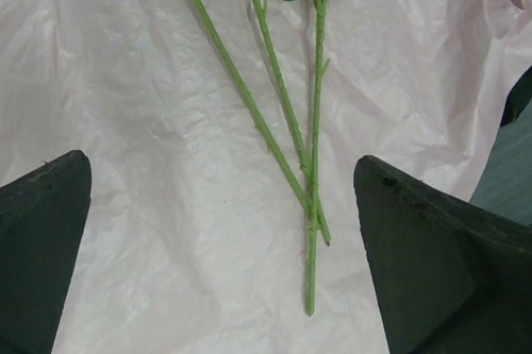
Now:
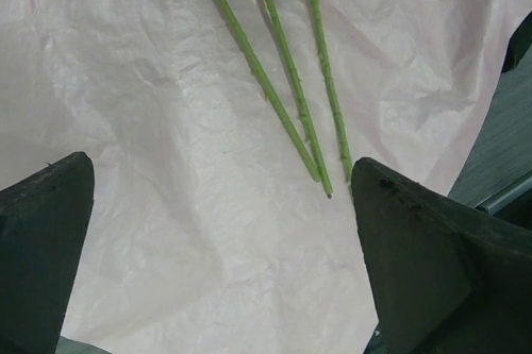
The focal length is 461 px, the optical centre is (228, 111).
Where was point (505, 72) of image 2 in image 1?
[505, 125]
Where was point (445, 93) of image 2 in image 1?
[441, 147]
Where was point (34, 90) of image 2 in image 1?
[54, 143]
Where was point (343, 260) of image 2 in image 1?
[339, 308]
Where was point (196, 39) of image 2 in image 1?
[201, 97]
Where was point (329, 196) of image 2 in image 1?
[327, 243]
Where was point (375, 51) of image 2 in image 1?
[372, 107]
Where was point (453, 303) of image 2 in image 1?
on the gripper
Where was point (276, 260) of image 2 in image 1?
[273, 305]
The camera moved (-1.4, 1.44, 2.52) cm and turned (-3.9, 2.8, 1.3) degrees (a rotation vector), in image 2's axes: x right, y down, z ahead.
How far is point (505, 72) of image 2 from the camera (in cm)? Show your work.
Match in image 1: (505, 125)
Lens distortion: small
Corrected for the turn = (505, 125) rotated by (3.9, -2.8, -1.3) degrees = (475, 88)
Disparity in x = 475 - 505 = -30 px
Pixels from centre = 475 - 228 = 247 px
Depth = (focal length * move right - pixels from centre * move ahead) / disparity = (461 * (-1.4) - 247 * 2.52) / (-30) = (-645.4 - 622.44) / (-30) = -1267.84 / (-30) = 42.3 cm
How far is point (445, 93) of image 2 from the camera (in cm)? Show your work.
Match in image 1: (441, 147)
Lens distortion: small
Corrected for the turn = (441, 147) rotated by (3.9, -2.8, -1.3) degrees = (414, 111)
Disparity in x = 414 - 445 = -31 px
Pixels from centre = 414 - 228 = 186 px
Depth = (focal length * move right - pixels from centre * move ahead) / disparity = (461 * (-1.4) - 186 * 2.52) / (-31) = (-645.4 - 468.72) / (-31) = -1114.12 / (-31) = 35.9 cm
